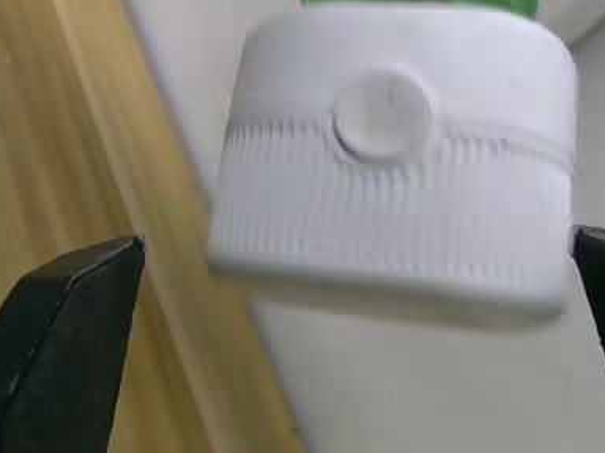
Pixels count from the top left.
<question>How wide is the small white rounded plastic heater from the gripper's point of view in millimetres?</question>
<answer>about 52 mm</answer>
